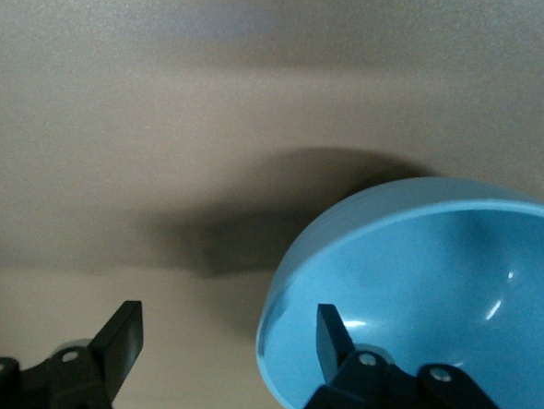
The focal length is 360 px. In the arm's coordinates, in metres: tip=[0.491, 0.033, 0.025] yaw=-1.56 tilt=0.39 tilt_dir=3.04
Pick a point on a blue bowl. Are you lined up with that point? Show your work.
Blue bowl: at (428, 264)
Spot straight below the gripper: (235, 277)
Offset right in the image ≈ 0.098 m
Offset up in the image ≈ 0.015 m
Image right, in the arm's axes = (cos(yaw), sin(yaw)) = (cos(-1.56), sin(-1.56)) = (0.011, -1.000)
Image up, in the arm's axes = (-sin(yaw), cos(yaw)) = (1.000, 0.011)
Move = offset right × image right + offset up × image up = 0.098 × (0.011, -1.000) + 0.015 × (1.000, 0.011) = (0.016, -0.098) m
New position = tip + move = (0.491, 0.033) + (0.016, -0.098) = (0.507, -0.065) m
Distance to move = √(0.016² + (-0.098)²) = 0.099 m
Lined up (within 0.02 m)? 0.099 ≥ 0.02, so no
